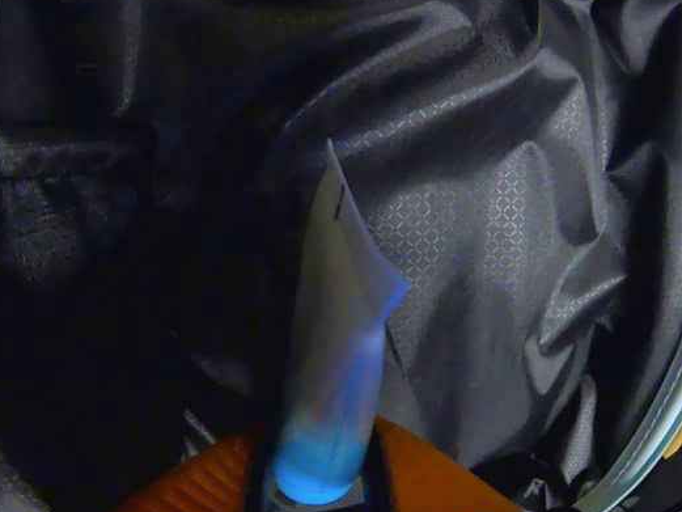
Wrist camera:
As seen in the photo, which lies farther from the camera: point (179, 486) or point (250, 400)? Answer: point (250, 400)
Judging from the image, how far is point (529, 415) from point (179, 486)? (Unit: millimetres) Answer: 162 mm
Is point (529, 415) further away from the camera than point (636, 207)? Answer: yes
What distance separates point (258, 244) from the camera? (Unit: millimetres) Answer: 130 mm
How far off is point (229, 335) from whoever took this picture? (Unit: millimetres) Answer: 136 mm
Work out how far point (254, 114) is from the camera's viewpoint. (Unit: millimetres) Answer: 120 mm
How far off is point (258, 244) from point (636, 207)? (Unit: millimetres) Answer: 159 mm
